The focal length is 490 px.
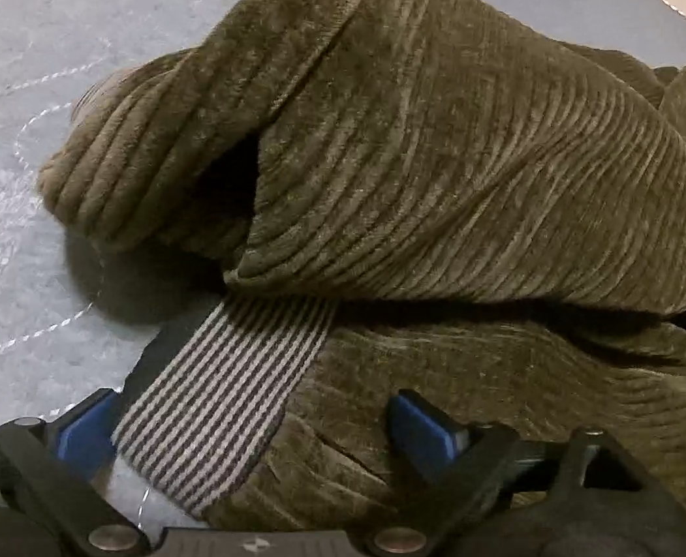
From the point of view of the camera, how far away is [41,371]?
0.478 ft

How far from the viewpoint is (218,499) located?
0.409 feet

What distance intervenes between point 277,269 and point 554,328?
139 mm

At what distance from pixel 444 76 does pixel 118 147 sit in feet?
0.294

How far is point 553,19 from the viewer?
49.6 centimetres

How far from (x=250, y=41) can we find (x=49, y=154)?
0.522ft

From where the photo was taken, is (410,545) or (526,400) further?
(526,400)

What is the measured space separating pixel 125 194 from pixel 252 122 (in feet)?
0.120

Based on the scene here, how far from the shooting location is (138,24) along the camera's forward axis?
27.1 centimetres

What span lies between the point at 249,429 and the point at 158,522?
0.046 meters

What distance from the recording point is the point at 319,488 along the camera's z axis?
134mm

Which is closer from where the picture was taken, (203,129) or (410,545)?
(410,545)

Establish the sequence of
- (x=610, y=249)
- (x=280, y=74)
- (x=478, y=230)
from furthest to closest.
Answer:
(x=610, y=249)
(x=478, y=230)
(x=280, y=74)

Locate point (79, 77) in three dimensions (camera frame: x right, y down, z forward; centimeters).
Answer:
(-14.4, -11.6, 22.9)

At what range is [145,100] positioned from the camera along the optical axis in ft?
0.314

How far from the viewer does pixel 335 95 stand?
0.106 meters

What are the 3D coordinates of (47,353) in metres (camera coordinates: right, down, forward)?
(-0.105, 0.028, 0.149)

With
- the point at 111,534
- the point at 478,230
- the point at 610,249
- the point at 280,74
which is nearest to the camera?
the point at 111,534

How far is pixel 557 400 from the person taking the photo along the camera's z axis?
0.611ft

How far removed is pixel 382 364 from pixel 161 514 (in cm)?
8.9

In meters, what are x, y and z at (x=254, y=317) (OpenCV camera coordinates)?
(-0.028, 0.012, 0.153)

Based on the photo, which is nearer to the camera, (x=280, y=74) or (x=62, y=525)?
(x=62, y=525)

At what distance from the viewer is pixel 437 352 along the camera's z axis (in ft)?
0.580
